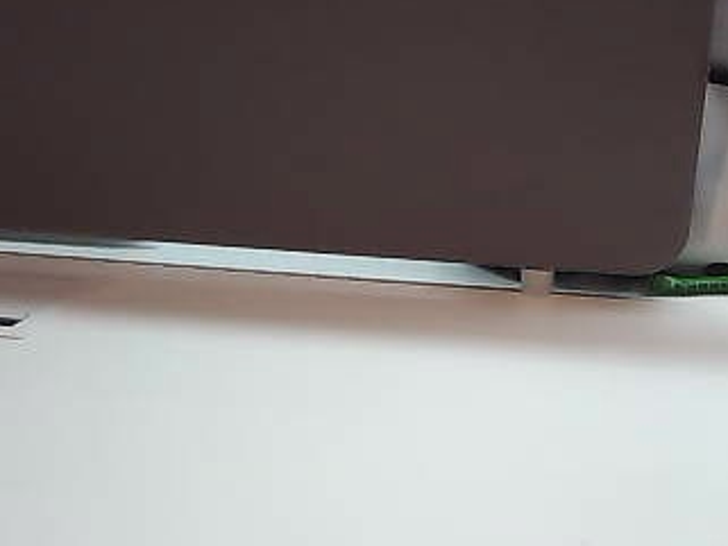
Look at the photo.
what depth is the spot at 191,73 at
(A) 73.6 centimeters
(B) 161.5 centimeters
A

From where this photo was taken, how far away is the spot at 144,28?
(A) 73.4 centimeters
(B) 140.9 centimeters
A

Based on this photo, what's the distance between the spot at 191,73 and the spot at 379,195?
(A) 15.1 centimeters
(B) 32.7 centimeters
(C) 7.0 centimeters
A

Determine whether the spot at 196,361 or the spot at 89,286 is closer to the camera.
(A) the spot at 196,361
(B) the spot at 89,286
A

